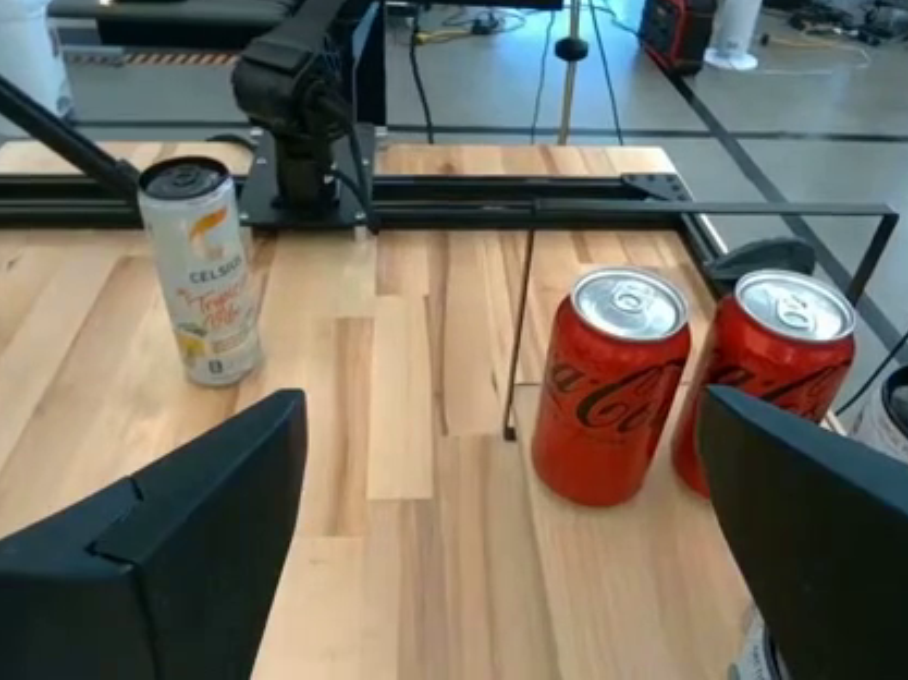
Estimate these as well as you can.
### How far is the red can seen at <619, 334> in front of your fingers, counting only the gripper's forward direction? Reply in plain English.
The axial distance from the jaws to the red can seen at <619, 334> is 19.0 cm.

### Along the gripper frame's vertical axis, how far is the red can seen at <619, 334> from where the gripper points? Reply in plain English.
The TCP, moving up or down in the tool frame to center on the red can seen at <619, 334>, needs to go 7.2 cm down.

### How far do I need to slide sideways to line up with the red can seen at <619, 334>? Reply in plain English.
Compared with the fingertips, the red can seen at <619, 334> sits off to the side by 6.7 cm right.

